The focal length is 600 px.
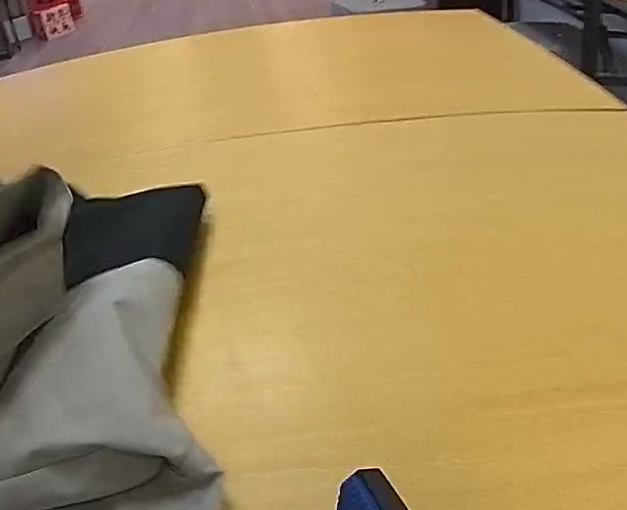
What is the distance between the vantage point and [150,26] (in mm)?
3700

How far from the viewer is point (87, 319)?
25.9 centimetres

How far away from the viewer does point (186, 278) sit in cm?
33.4

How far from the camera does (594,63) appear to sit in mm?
1345

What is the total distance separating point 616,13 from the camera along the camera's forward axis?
119.8 cm

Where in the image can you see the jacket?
(83, 438)

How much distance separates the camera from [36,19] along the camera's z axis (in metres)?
4.088
